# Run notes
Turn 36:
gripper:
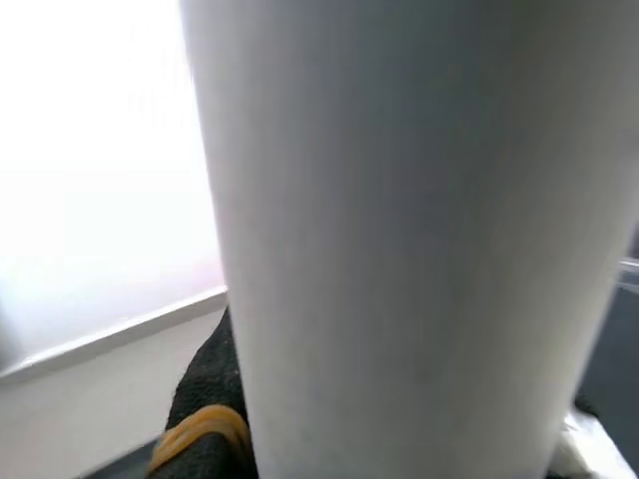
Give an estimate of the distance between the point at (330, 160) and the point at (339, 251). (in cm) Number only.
1
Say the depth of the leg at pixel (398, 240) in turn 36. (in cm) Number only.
4
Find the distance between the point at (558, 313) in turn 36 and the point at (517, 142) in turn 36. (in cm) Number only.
2
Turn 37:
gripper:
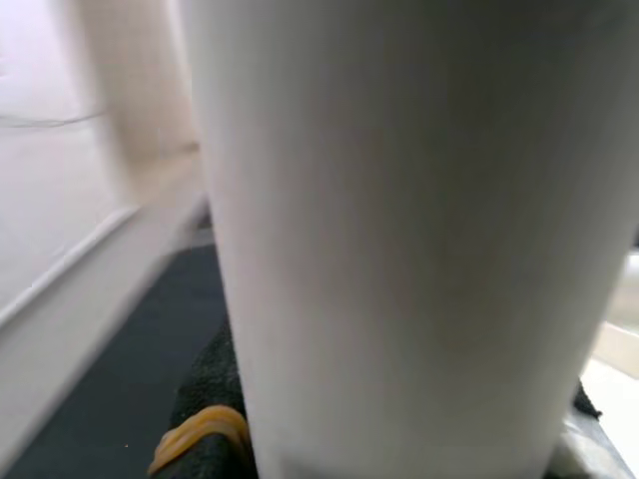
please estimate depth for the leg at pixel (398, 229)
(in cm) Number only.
4
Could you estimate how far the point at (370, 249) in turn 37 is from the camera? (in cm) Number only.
4
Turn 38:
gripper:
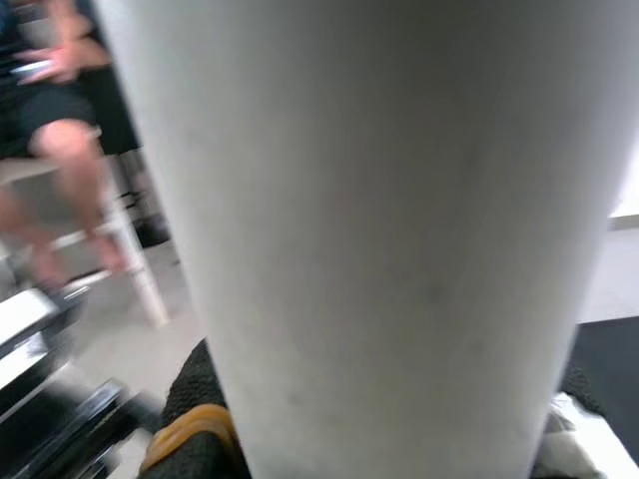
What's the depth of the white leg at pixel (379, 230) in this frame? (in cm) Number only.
4
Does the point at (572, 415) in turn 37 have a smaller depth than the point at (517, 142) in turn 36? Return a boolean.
False
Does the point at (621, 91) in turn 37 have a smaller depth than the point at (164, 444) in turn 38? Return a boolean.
True
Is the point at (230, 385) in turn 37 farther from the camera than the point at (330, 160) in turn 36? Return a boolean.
True
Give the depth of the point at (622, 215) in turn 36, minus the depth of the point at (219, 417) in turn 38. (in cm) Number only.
-2
